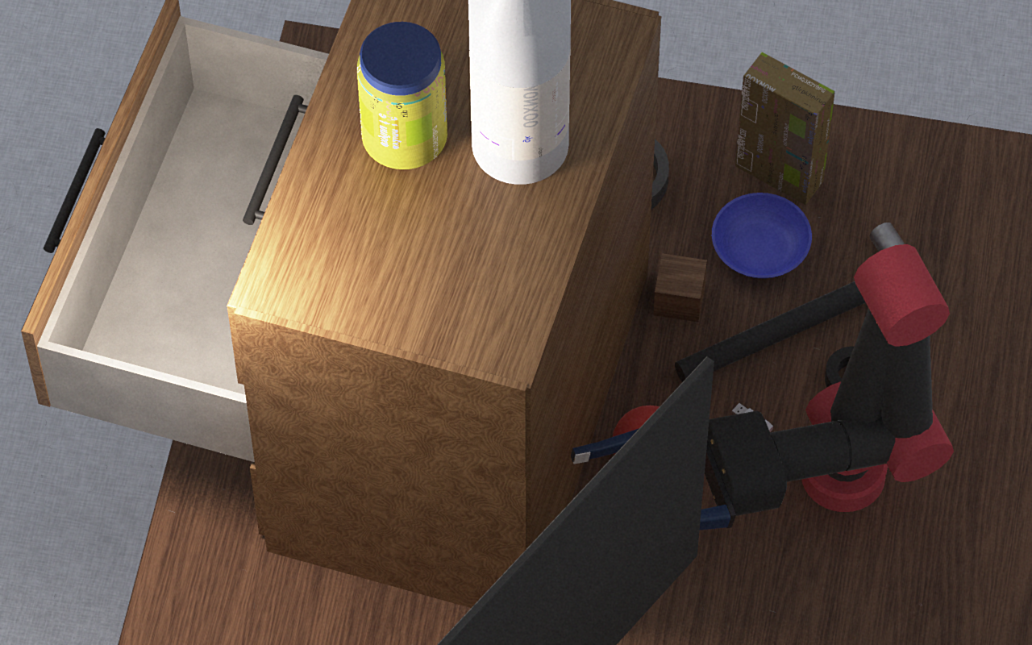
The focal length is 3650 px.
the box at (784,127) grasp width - 0.1 m
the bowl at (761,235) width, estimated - 0.1 m
